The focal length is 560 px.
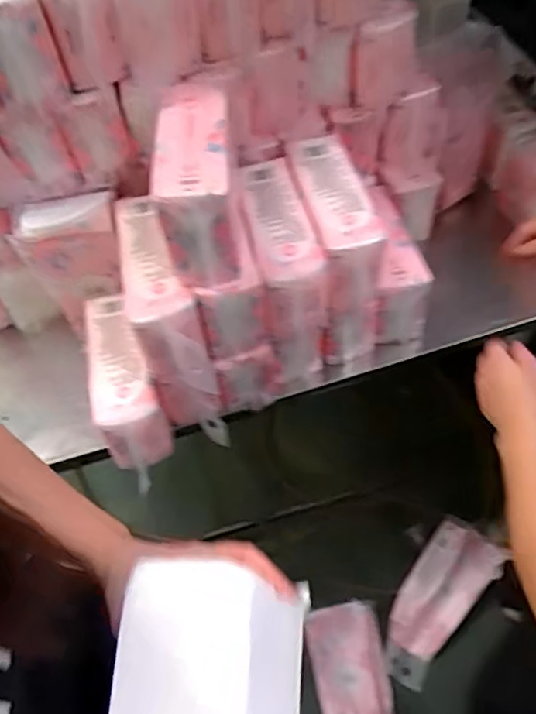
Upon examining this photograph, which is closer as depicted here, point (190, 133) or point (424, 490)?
point (190, 133)

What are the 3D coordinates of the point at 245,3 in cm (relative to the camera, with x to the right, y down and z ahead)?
(-3.1, -48.3, 76.7)

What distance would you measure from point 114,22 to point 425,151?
1.799ft

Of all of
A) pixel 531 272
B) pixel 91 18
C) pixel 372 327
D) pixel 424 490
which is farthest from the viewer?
pixel 424 490

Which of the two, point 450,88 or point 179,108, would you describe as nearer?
point 179,108

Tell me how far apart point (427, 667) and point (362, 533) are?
326 millimetres

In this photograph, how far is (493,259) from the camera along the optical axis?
1189 millimetres

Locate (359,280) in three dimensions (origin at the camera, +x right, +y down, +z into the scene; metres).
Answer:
(0.122, -0.101, 0.747)

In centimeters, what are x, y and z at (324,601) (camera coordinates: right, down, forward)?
(12.5, 54.4, 125.1)

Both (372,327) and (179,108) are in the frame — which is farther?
(372,327)

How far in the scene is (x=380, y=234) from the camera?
74.4 centimetres

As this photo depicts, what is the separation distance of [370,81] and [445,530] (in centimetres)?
94.9

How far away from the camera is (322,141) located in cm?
87.1

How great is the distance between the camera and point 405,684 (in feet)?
3.934

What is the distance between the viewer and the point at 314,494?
138.0cm

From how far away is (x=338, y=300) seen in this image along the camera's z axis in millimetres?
807

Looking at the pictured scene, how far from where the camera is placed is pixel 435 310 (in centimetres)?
131.2

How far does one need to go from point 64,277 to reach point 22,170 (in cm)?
16.5

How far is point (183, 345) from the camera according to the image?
0.718 metres

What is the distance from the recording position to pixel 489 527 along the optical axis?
1284 mm

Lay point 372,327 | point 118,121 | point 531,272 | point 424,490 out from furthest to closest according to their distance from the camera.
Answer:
point 424,490, point 531,272, point 372,327, point 118,121

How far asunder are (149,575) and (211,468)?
1.114m

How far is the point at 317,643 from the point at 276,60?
44.93 inches
